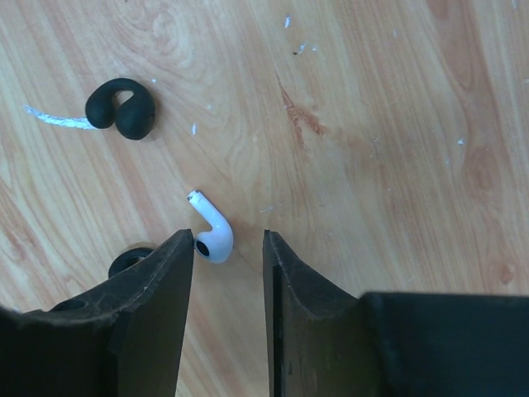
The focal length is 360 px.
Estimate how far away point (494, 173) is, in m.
0.142
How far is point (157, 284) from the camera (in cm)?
9.1
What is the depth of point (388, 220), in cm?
15.1
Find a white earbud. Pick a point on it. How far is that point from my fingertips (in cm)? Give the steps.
Where the fingertips would meet: pixel (223, 239), depth ≈ 14.9 cm
White earbud: pixel (216, 240), depth ≈ 15.4 cm
Ahead = object depth - fingertip depth = 15.4 - 14.9 = 0.5 cm
Right of the fingertips ≈ -0.3 cm
Down from the fingertips ≈ 0.1 cm
Distance = √(ahead² + right² + down²) = √(0.5² + (-0.3)² + 0.1²) = 0.6 cm
